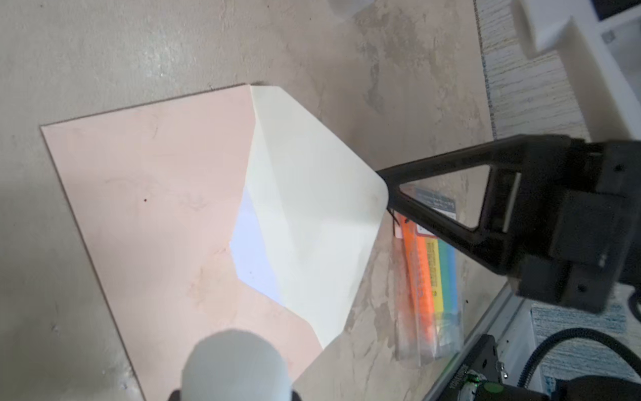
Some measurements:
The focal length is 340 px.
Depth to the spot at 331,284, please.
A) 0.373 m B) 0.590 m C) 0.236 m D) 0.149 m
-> C
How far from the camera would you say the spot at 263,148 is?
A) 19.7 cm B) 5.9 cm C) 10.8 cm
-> A
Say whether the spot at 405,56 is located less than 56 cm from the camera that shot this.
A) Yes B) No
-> A
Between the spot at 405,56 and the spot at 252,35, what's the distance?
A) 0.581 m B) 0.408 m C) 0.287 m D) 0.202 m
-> D
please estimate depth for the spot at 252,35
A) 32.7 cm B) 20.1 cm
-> B
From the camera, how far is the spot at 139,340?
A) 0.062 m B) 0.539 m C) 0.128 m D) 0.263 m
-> C
